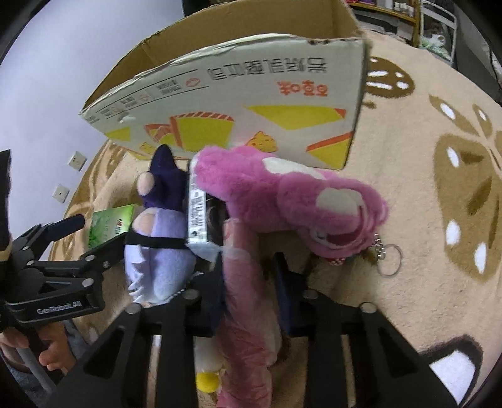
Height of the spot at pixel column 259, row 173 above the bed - 53 millimetres
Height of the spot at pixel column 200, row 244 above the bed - 45 millimetres
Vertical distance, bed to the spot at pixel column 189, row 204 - 47 millimetres
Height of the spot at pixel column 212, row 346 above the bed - 43 millimetres
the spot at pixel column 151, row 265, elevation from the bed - 57 millimetres
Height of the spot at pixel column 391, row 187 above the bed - 0 millimetres
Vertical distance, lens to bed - 138 millimetres
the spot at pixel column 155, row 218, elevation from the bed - 57 millimetres
